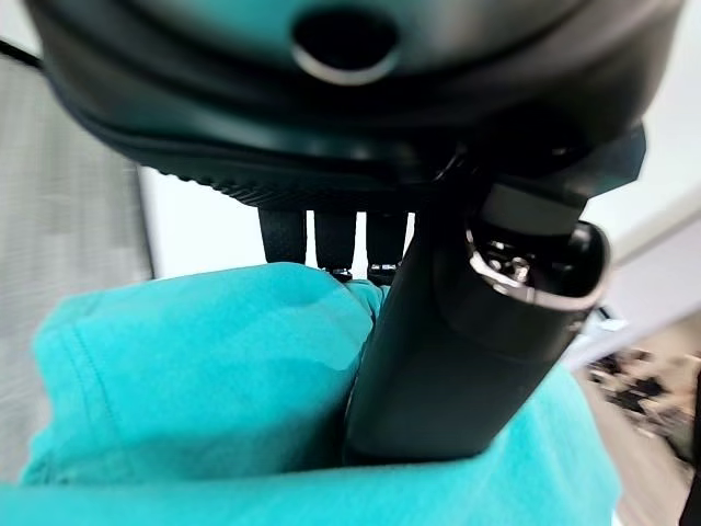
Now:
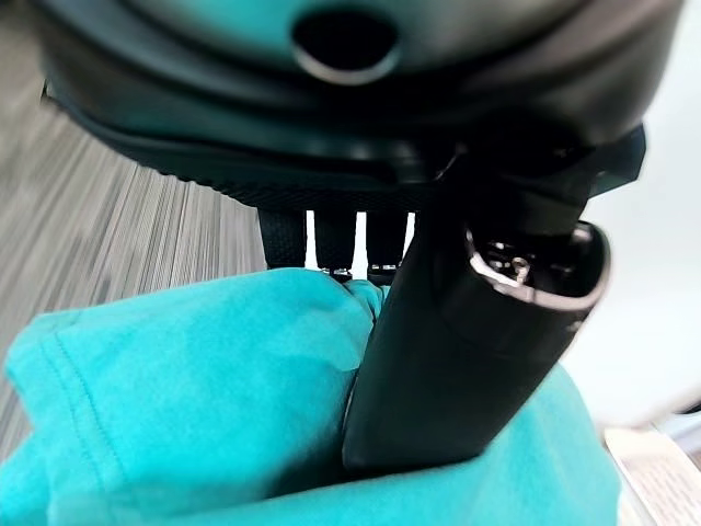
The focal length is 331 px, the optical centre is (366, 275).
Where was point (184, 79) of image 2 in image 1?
on the gripper
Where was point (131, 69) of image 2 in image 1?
on the gripper
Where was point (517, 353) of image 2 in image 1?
on the gripper
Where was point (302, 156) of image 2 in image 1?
on the gripper
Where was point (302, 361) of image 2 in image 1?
moved
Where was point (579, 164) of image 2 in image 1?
on the gripper
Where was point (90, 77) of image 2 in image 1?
on the gripper
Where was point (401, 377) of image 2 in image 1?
on the gripper
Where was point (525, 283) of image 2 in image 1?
on the gripper
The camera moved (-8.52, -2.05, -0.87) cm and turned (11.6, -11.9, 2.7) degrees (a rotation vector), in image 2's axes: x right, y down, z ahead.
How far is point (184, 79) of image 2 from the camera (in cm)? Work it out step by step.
In image 1: it moves with the camera, so can't triangulate
Depth ≈ 4.4 cm
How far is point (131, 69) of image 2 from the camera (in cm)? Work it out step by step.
In image 1: it moves with the camera, so can't triangulate
Depth ≈ 4.3 cm
